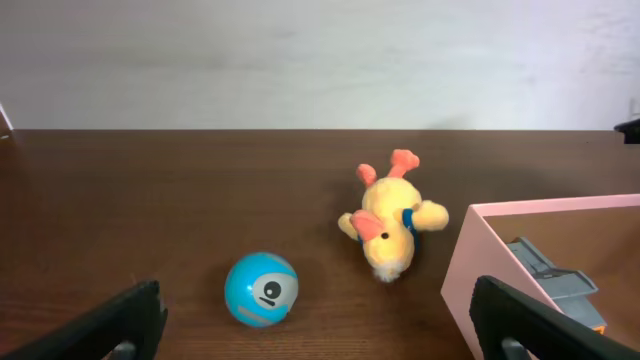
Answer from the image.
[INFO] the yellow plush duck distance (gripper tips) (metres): 0.24
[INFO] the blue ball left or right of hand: left
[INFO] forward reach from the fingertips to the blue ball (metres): 0.11
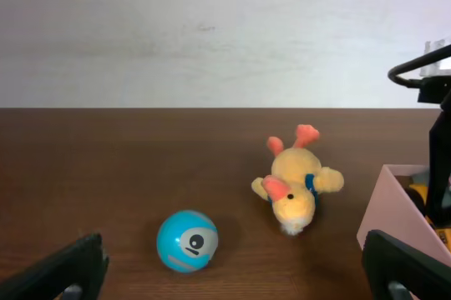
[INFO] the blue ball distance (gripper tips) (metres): 0.16
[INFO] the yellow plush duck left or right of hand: right
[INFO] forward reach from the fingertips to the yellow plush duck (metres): 0.21
